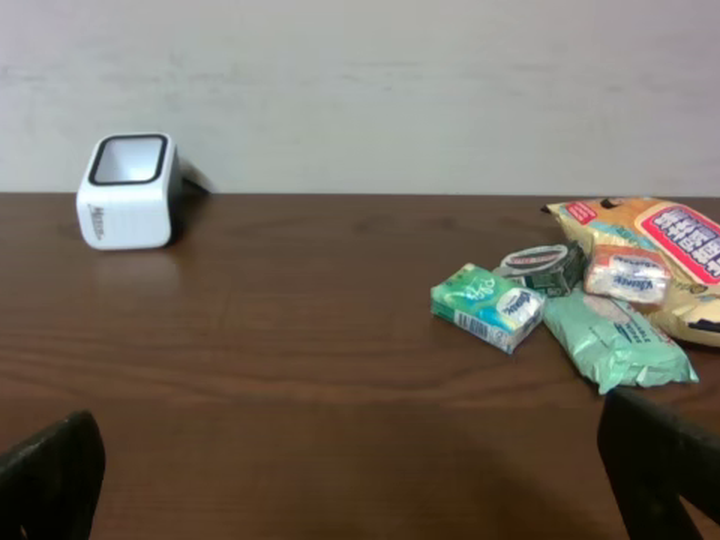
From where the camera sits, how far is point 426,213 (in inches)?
22.22

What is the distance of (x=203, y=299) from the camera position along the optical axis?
16.33 inches

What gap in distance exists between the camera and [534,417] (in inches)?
12.39

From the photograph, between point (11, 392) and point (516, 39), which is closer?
point (11, 392)

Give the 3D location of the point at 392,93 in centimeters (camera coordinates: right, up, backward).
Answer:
(3.5, 19.4, -53.5)

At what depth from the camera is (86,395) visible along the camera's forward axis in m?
0.320

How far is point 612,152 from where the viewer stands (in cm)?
58.1

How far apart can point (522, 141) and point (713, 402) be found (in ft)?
1.123

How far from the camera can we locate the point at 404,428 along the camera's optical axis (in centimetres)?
30.5

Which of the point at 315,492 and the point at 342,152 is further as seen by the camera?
the point at 342,152

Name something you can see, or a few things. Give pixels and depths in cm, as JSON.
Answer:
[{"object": "yellow-red snack bag", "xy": [704, 270], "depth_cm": 39.1}, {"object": "green pouch", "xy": [617, 344], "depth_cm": 33.3}, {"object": "scanner", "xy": [129, 191], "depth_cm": 44.5}, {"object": "tape roll", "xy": [542, 267], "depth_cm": 40.6}, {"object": "small green box", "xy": [489, 306], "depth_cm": 37.2}]

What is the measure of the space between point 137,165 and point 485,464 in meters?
0.412

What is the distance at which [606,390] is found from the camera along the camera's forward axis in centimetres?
32.5

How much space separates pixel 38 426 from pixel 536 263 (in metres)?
0.384

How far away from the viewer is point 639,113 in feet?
1.828

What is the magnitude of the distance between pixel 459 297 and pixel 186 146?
1.227 ft

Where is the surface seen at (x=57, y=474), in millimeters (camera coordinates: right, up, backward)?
(-49, -33, -76)
